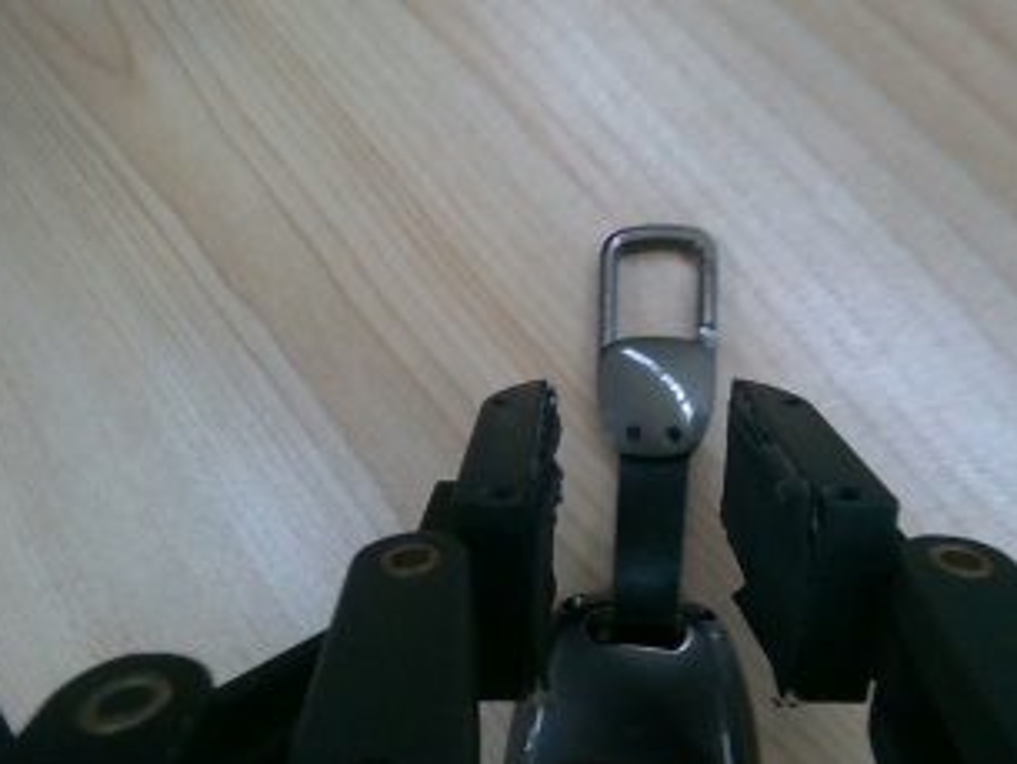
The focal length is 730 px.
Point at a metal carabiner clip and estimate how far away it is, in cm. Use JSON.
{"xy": [655, 368], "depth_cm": 12.5}
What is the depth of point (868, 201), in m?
0.133
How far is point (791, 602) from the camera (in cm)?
7.8
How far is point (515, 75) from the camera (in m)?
0.146
